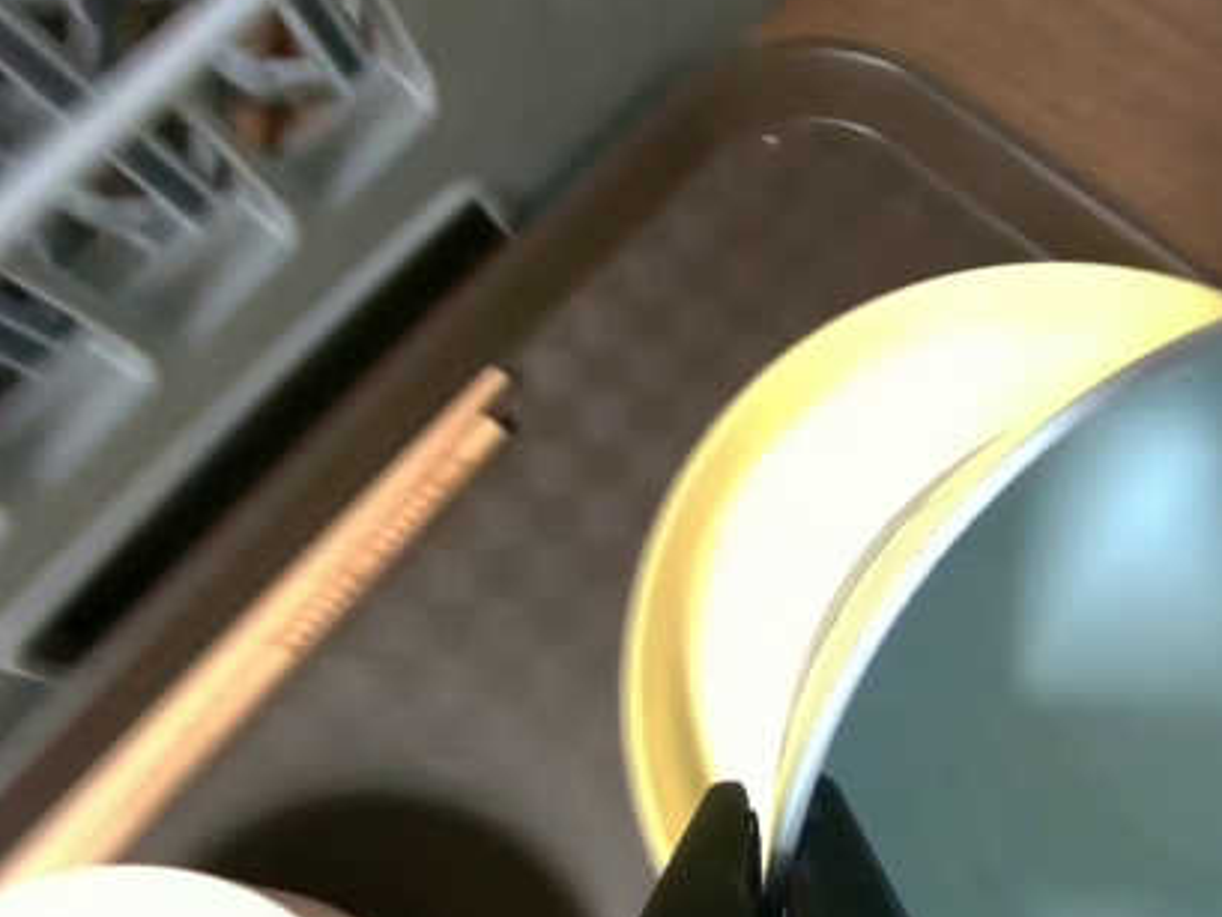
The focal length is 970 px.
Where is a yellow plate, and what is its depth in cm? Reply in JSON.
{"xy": [864, 434], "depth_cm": 22.3}
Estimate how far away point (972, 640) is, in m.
0.121
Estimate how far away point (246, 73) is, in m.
0.169
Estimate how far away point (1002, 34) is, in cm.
26.6
